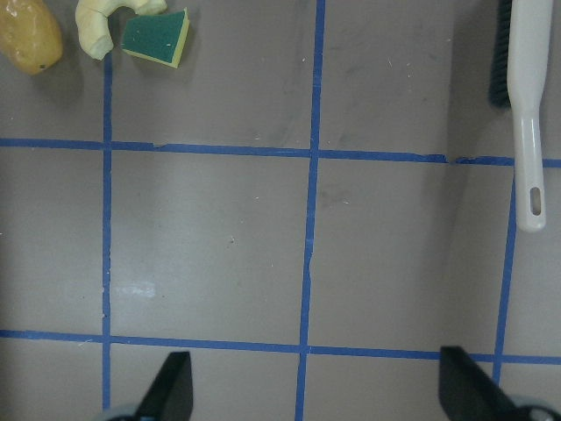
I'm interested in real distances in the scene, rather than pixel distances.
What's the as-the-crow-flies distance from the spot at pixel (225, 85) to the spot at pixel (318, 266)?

24.0 centimetres

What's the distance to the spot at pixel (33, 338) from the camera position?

51.1 centimetres

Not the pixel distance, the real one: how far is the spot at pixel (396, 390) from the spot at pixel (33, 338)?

46.0 centimetres

